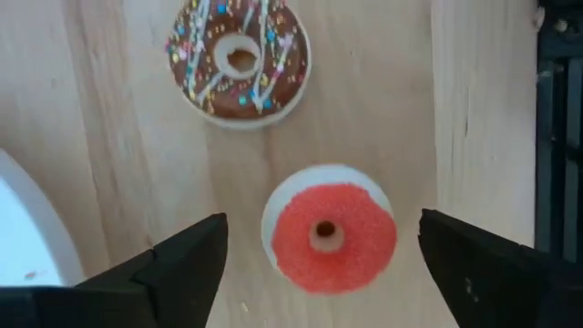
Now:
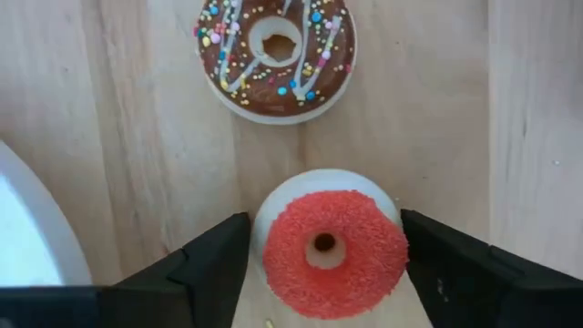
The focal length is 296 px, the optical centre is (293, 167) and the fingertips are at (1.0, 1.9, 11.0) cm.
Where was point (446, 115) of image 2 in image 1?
[396, 115]
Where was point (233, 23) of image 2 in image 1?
[198, 41]
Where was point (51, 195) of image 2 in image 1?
[45, 194]
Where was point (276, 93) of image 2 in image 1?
[237, 102]
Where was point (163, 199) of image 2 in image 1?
[145, 196]
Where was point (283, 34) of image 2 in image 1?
[245, 49]
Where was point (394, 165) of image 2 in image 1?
[351, 160]
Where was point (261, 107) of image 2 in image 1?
[226, 115]
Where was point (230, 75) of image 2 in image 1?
[196, 87]
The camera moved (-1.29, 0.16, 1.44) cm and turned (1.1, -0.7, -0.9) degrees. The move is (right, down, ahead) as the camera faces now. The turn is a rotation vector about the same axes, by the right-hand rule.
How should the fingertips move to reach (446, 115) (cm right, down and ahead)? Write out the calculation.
Match in image 1: (396, 115)
Lens distortion: small
With the camera's turn undone = (396, 115) rotated by (-1.1, 0.7, 0.9) degrees = (401, 122)
Shift in x = 401 - 446 = -45 px
Pixels from centre = 401 - 293 = 108 px
Depth = (focal length × move right - pixels from centre × move ahead) / shift = (296 × (-1.29) - 108 × 1.44) / (-45) = (-381.84 - 155.52) / (-45) = -537.36 / (-45) = 11.9 cm
Right of the camera = (x - centre x) × depth / focal length = (446 - 293) × 11.9 / 296 = 6.2 cm
Down from the camera = (y - centre y) × depth / focal length = (115 - 167) × 11.9 / 296 = -2.1 cm
From the fingertips = (right, down, depth) - fingertips = (6.2, -2.1, 11.9) - (1.0, 1.9, 11.0) = (5.2, -4.0, 0.9) cm
Would the fingertips close on that exact spot? no
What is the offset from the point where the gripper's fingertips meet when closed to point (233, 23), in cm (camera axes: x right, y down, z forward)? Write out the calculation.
Match in image 1: (198, 41)
Lens distortion: small
With the camera's turn undone = (198, 41) rotated by (-1.1, 0.7, 0.9) degrees = (205, 47)
Shift in x = 205 - 233 = -28 px
Pixels from centre = 205 - 293 = -88 px
Depth = (focal length × move right - pixels from centre × move ahead) / shift = (296 × (-1.29) - (-88) × 1.44) / (-28) = (-381.84 - (-126.72)) / (-28) = -255.12 / (-28) = 9.1 cm
Right of the camera = (x - centre x) × depth / focal length = (233 - 293) × 9.1 / 296 = -1.8 cm
Down from the camera = (y - centre y) × depth / focal length = (23 - 167) × 9.1 / 296 = -4.4 cm
From the fingertips = (right, down, depth) - fingertips = (-1.8, -4.4, 9.1) - (1.0, 1.9, 11.0) = (-2.8, -6.3, -1.9) cm
Would the fingertips close on that exact spot? no
